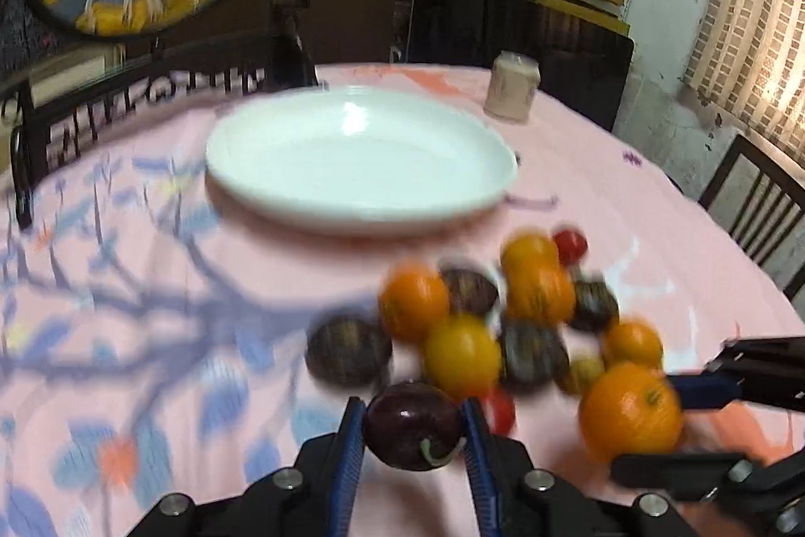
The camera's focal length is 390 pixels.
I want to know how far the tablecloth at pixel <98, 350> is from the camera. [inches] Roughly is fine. around 6 in
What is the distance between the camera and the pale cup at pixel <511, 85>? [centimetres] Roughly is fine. around 43 cm
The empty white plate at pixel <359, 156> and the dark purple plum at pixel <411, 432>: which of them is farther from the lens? the empty white plate
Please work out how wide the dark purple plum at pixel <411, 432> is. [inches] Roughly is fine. around 1 in
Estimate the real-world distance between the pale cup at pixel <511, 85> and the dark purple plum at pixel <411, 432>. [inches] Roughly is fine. around 19 in
